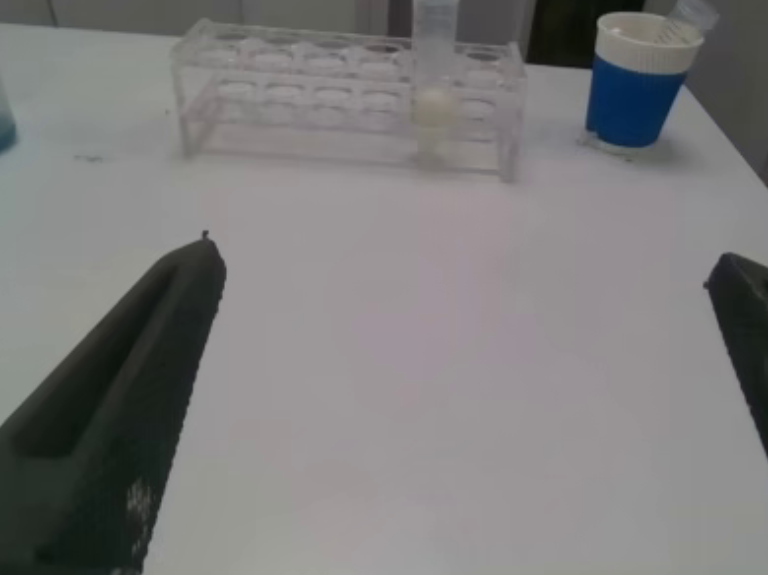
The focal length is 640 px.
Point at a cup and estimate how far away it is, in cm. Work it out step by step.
Position in the image: (642, 63)
Opposite edges: (635, 149), (652, 14)
Span in the image = √((652 - 635)² + (149 - 14)²) = 136 px
Real span ≈ 10.3 cm
Depth = focal length · real span / span in the image = 640 · 10.3 / 136 = 48.5 cm
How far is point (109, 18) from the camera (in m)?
1.333
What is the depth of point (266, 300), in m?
0.342
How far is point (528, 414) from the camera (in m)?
0.293
